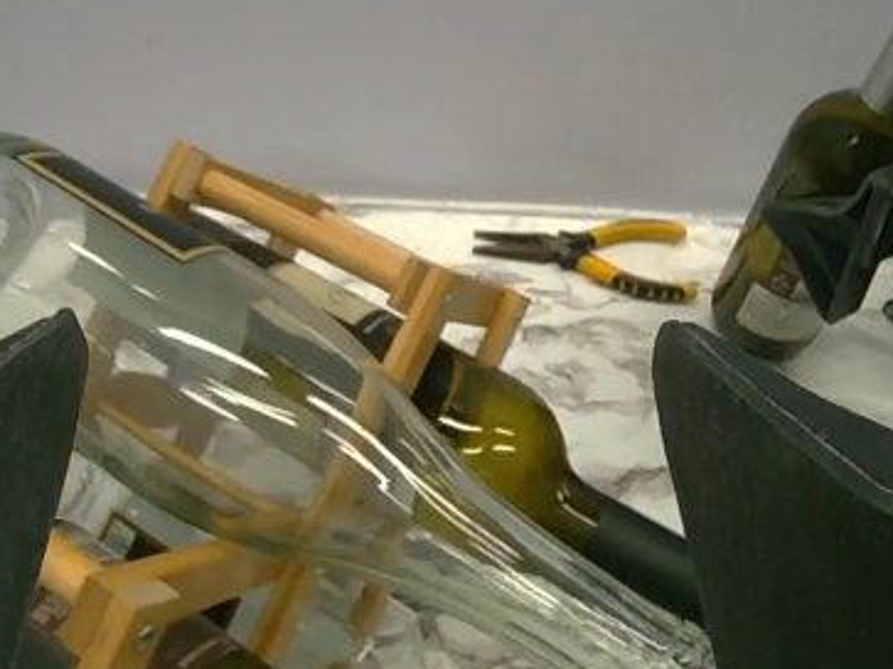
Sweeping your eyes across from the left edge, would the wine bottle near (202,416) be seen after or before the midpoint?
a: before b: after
a

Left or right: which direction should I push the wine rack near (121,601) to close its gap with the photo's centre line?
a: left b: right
b

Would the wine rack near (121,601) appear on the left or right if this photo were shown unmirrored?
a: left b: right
a

